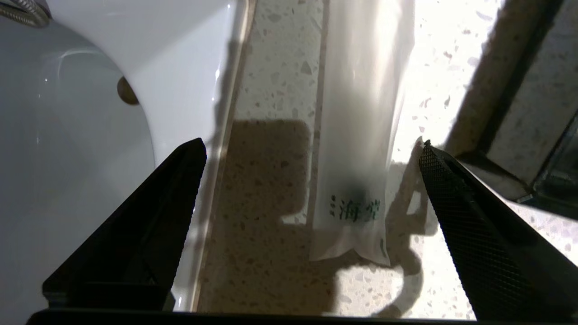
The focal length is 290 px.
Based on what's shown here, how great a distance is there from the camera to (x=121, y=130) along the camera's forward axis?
2.690ft

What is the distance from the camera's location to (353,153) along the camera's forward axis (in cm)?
12.4

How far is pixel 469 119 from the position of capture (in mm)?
124

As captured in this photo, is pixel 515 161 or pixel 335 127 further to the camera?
pixel 335 127

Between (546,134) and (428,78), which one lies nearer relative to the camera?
(546,134)

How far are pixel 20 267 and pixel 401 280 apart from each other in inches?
47.69

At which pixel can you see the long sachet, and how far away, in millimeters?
(361, 136), 122 millimeters

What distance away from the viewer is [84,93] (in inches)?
32.11

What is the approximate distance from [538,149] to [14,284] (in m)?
1.30

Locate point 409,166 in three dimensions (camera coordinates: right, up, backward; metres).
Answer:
(0.054, 0.000, -0.132)

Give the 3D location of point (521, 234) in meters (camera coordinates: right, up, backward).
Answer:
(0.060, -0.017, -0.075)

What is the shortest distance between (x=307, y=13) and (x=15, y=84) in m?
0.99

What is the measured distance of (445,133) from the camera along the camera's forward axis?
127mm

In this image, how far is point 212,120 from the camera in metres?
0.36

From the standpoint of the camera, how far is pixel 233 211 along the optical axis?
14.9cm

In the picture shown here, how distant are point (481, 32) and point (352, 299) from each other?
0.444ft

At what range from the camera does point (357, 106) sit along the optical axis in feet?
0.39

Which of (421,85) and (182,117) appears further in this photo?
(182,117)
